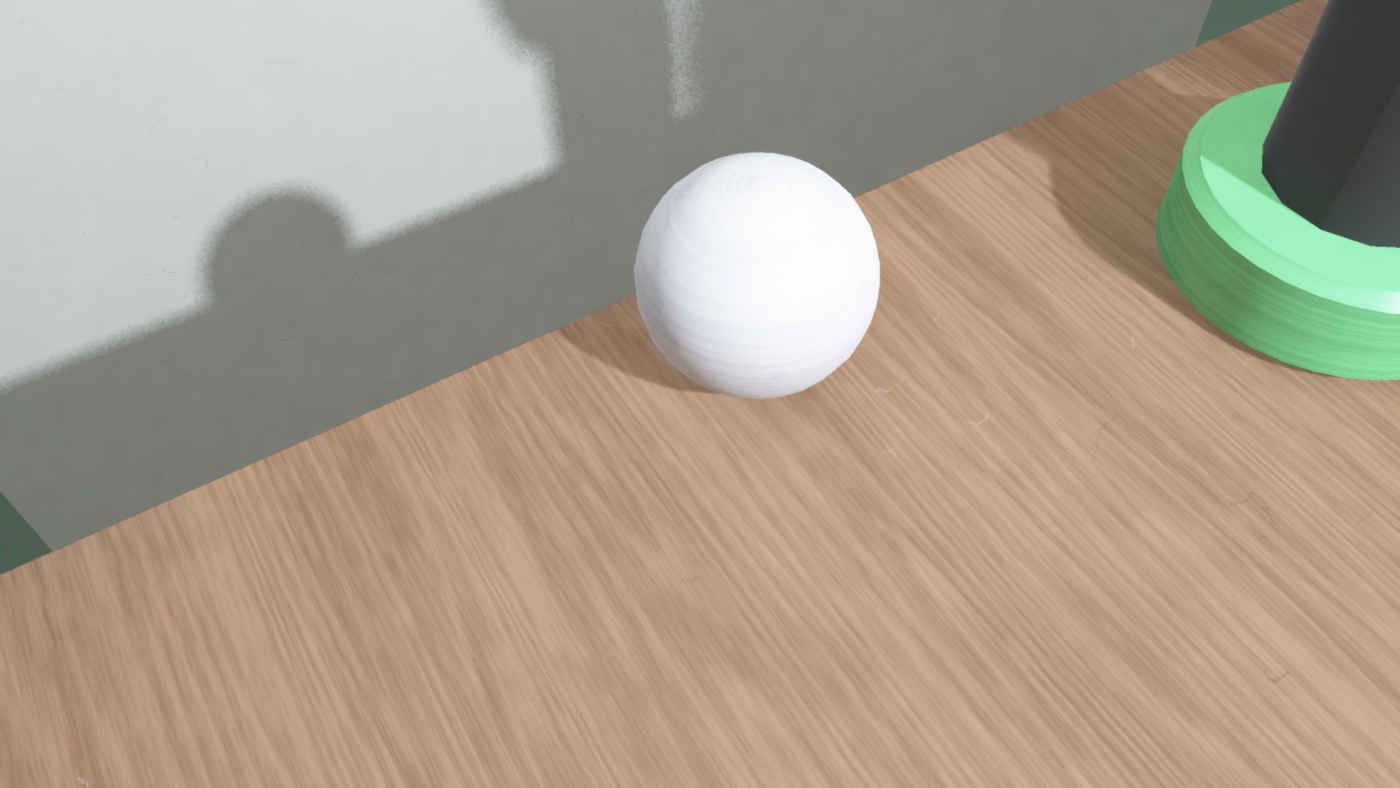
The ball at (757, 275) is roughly 2.5 inches across.
